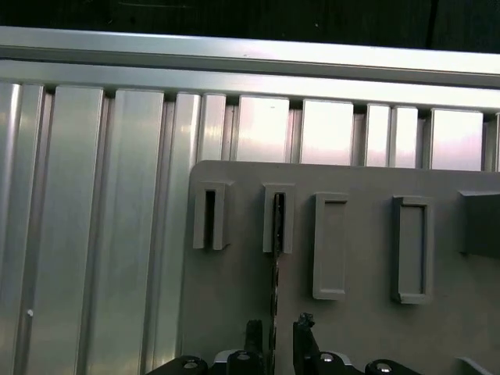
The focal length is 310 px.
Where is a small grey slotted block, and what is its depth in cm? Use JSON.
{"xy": [414, 212], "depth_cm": 17.2}
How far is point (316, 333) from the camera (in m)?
0.182
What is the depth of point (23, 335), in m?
0.189
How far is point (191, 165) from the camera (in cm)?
18.9
